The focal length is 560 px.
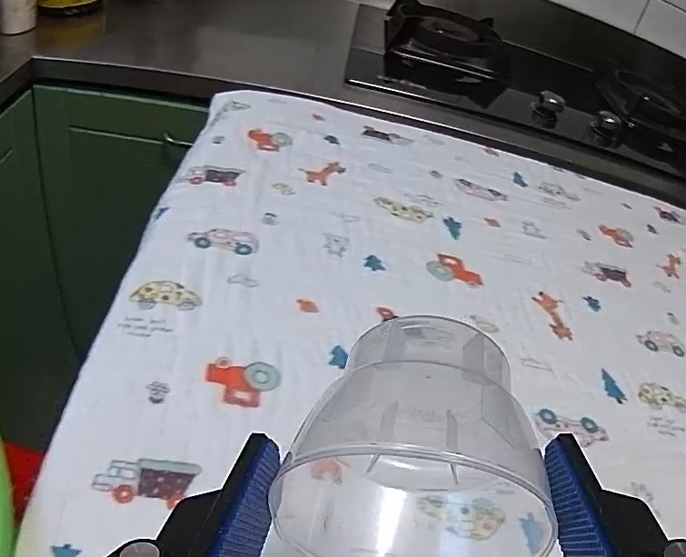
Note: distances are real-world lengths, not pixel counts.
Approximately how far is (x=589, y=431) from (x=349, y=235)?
0.789 feet

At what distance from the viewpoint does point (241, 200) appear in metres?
0.464

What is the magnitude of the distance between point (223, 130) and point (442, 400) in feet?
1.567

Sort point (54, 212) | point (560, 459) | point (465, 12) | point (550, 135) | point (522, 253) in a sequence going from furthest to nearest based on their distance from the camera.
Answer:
point (465, 12) > point (54, 212) > point (550, 135) > point (522, 253) > point (560, 459)

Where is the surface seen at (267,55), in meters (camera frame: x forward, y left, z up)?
(0.746, 0.112, 0.313)

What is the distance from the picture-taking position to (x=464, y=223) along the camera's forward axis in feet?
1.654

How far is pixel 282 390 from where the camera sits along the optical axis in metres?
0.334

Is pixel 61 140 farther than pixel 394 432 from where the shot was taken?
Yes

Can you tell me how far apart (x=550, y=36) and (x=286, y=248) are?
941 millimetres

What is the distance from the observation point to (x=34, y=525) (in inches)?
9.36

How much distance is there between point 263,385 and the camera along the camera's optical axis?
33.5 cm

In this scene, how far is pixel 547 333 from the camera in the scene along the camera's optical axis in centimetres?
41.5

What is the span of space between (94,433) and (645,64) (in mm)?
1278

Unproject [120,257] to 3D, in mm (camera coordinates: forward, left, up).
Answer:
(874, 368, 37)

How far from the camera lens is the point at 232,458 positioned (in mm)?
294

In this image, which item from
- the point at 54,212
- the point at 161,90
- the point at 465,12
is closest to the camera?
the point at 161,90

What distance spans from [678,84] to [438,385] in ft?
4.357

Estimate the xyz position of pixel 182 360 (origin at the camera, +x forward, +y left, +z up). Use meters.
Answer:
(0.335, 0.100, -0.049)

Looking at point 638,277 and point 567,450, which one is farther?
point 638,277

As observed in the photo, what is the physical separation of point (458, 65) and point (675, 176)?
1.306ft

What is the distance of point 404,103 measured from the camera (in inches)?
28.00

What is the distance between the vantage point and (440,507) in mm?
151

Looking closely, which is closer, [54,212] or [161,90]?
[161,90]
